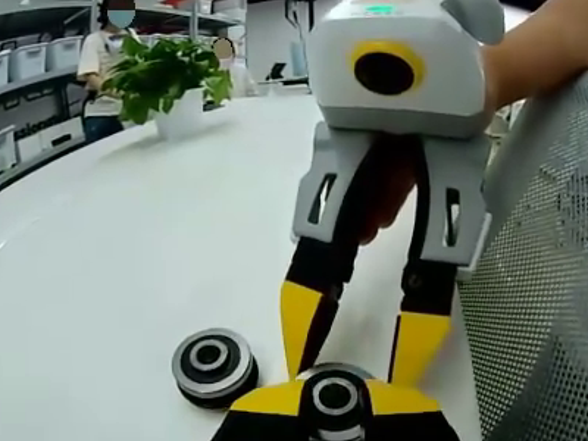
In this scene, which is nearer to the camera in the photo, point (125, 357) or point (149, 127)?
point (125, 357)

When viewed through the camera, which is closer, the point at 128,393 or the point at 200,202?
the point at 128,393

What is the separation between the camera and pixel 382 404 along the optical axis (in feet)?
0.273

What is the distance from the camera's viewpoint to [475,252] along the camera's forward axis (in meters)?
0.118

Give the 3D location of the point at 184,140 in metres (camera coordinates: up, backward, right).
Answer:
(0.206, -0.750, -0.287)

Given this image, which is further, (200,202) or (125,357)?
(200,202)

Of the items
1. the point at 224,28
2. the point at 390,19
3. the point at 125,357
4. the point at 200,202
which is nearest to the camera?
the point at 390,19

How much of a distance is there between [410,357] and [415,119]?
0.338ft

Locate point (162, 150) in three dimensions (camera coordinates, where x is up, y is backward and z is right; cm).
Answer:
(16.4, -67.0, -31.1)

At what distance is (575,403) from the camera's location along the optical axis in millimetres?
78

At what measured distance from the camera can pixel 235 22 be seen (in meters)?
3.875

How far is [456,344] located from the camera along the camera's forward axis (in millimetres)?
150

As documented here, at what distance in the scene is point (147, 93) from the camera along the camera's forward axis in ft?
2.269

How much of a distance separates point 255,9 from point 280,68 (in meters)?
4.042

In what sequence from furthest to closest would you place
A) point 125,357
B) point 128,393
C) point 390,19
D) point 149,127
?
1. point 149,127
2. point 125,357
3. point 128,393
4. point 390,19

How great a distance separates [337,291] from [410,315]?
0.136 feet

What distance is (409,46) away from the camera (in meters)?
0.088

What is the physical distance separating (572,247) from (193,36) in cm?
391.1

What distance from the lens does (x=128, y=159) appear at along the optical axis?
2.091 ft

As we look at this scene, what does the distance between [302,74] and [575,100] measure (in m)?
2.021

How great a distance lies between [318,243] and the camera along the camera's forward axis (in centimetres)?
14.9

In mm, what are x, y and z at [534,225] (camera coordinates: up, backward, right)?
(-1, -166, 163)

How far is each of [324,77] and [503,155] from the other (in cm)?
21.3
